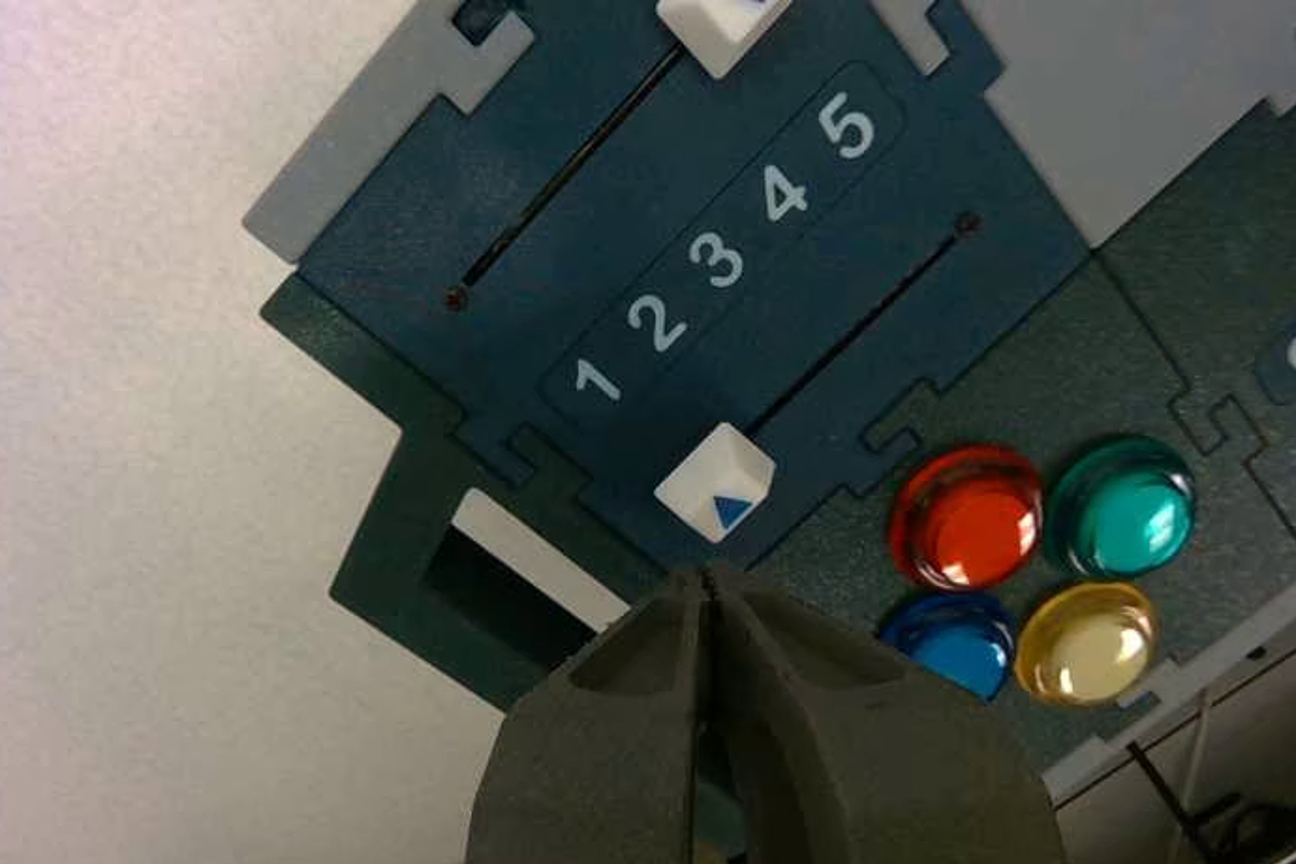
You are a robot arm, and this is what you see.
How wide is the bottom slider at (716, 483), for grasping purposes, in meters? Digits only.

0.019

